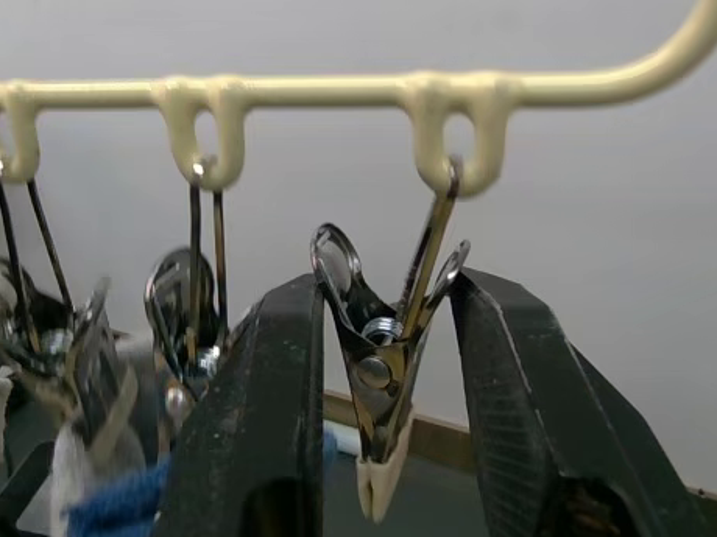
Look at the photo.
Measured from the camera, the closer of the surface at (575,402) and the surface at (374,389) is the surface at (575,402).
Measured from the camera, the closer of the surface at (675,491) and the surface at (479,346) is the surface at (675,491).
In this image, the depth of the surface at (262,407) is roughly 3 inches.
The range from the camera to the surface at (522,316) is 3 inches.
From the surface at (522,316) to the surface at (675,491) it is 1 inch.
